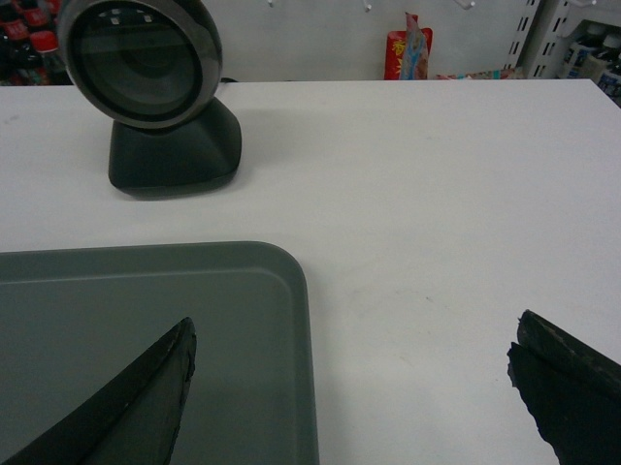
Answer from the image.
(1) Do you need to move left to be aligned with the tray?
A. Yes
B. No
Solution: A. Yes
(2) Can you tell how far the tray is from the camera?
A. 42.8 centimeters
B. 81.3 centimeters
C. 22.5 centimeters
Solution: C. 22.5 centimeters
